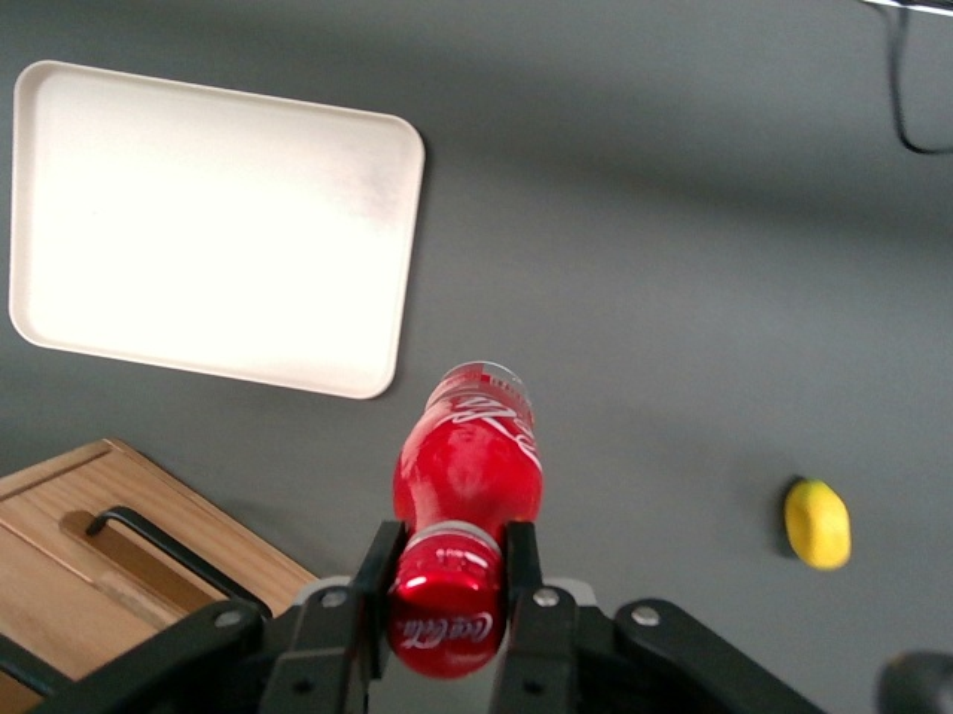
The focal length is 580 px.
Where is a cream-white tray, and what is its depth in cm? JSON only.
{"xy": [206, 229], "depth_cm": 54.7}
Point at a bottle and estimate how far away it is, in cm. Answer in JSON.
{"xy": [468, 475], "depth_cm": 16.7}
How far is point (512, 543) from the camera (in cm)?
13.4
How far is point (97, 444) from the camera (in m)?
0.56
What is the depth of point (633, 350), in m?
0.56
